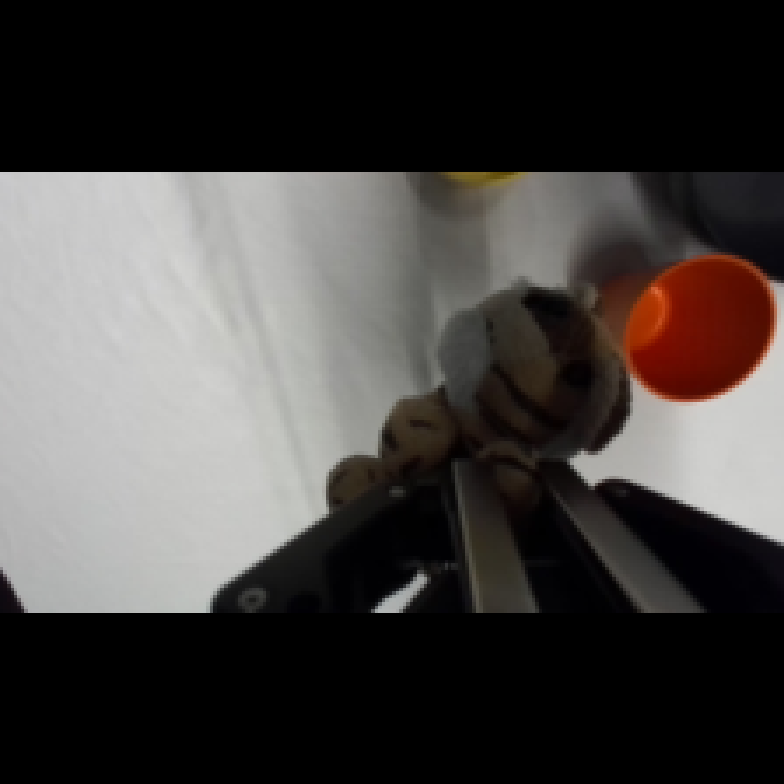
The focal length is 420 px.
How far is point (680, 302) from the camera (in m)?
0.287
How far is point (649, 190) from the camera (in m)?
0.280
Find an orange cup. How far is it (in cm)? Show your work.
Position in the image: (694, 330)
Edges: (679, 266), (714, 398)
Size in pixels = sqrt((714 - 679)^2 + (398 - 266)^2) = 137 px
Actual size ≈ 8.7 cm
Depth = focal length * actual size / size in pixels = 420 * 8.7 / 137 = 26.7 cm
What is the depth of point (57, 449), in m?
0.352
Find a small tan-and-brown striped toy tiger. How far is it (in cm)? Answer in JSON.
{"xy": [533, 372], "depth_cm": 11.8}
